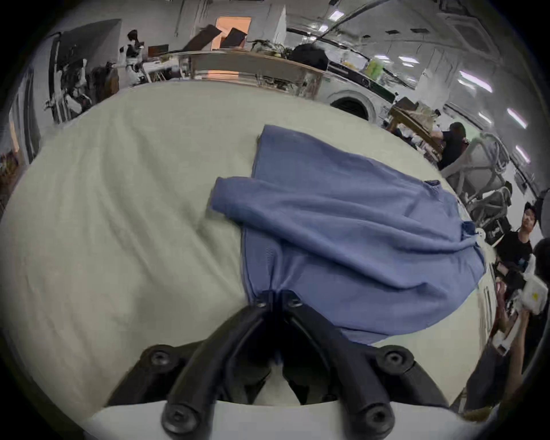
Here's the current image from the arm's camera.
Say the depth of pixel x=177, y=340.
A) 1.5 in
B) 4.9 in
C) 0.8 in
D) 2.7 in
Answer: D)
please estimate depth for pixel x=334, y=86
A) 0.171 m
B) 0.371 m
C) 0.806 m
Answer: C)
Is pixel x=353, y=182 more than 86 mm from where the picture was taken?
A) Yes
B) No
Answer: A)
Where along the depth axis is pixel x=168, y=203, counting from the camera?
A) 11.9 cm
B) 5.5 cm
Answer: A)
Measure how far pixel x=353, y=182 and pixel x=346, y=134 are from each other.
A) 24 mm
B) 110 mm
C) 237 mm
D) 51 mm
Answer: C)
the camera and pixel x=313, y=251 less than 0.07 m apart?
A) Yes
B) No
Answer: B)
